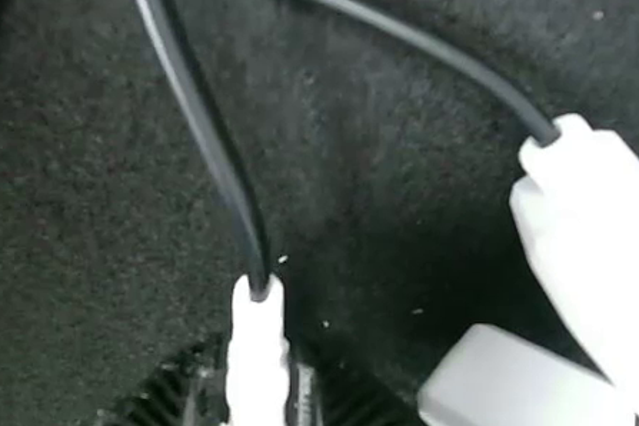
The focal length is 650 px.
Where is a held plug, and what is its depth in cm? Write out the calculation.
Position in the image: (258, 349)
Edges: (224, 377), (288, 381)
Size in pixels = √((288 - 224)² + (381 - 377)²) = 64 px
Physical size ≈ 1.1 cm
Distance from the camera = focal length × physical size / size in pixels = 650 × 1.1 / 64 = 11.2 cm
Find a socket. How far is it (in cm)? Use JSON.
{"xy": [625, 306], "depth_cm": 8.8}
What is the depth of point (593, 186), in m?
0.09
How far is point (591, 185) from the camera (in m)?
0.09
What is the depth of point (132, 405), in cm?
10.5
